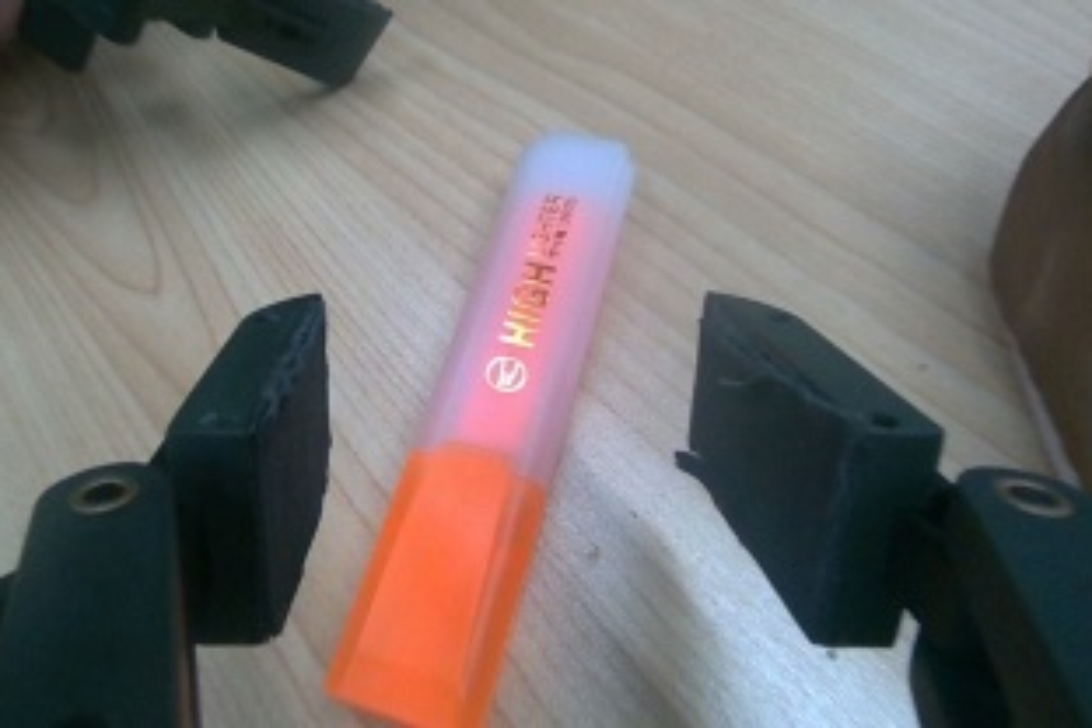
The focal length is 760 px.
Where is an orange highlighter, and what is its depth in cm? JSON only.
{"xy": [418, 652], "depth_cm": 11.0}
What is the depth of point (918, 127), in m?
0.176
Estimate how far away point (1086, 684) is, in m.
0.047
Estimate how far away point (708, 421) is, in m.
0.095
